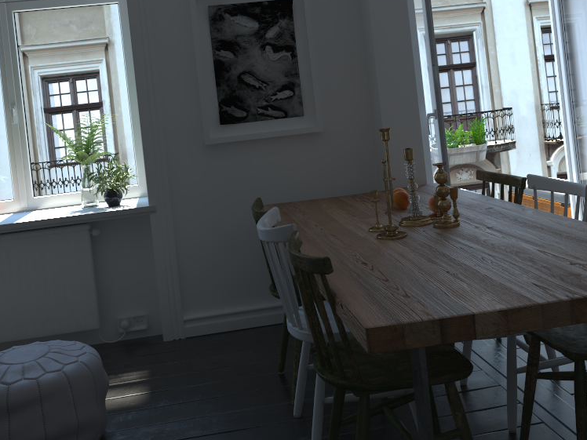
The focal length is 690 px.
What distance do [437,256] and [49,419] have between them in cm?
150

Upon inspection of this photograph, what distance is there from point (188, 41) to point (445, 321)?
8.69 feet

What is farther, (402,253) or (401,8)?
(401,8)

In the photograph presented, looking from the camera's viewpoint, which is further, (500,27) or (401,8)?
(500,27)

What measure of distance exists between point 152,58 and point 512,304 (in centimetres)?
267

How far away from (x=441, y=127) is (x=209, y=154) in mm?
1355

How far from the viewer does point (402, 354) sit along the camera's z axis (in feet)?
7.35

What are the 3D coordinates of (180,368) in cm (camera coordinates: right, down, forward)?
(-57, 73, 360)

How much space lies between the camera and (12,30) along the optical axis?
410cm

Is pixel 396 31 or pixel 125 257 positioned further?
pixel 125 257

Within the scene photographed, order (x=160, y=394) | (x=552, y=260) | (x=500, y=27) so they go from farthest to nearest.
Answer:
(x=500, y=27) → (x=160, y=394) → (x=552, y=260)

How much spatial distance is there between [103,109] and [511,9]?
10.3m

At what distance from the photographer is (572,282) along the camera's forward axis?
1.86 meters

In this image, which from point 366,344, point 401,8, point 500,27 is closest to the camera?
point 366,344

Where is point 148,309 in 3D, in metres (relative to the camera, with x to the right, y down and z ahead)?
(-0.84, 0.51, 4.13)

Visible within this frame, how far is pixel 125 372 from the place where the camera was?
11.9 ft

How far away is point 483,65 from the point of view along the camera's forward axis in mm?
12696

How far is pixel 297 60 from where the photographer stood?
3.94 metres

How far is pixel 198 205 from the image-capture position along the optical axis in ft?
13.0

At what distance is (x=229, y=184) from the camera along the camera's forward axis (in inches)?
157

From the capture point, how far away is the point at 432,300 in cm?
183

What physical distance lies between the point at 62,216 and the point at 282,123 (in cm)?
134

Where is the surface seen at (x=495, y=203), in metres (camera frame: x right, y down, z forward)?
(0.89, -0.08, 3.10)
